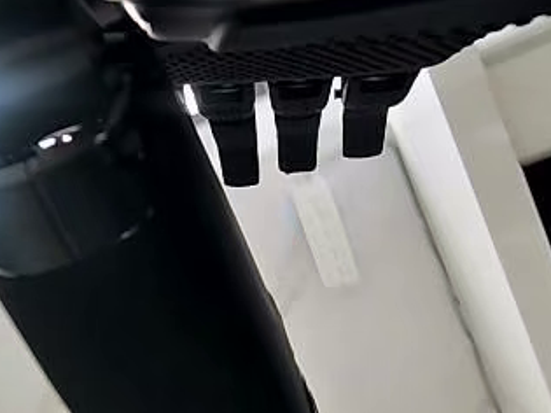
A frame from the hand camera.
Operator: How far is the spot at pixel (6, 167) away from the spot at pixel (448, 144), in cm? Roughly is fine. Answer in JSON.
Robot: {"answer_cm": 42}
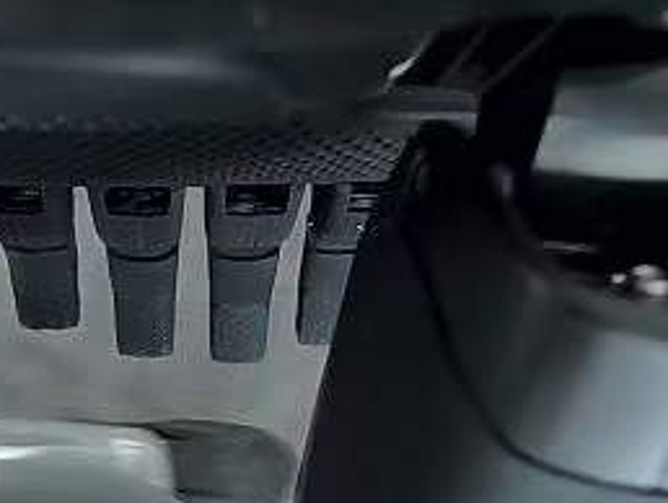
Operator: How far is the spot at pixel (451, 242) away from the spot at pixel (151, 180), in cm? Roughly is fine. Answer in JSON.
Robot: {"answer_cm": 4}
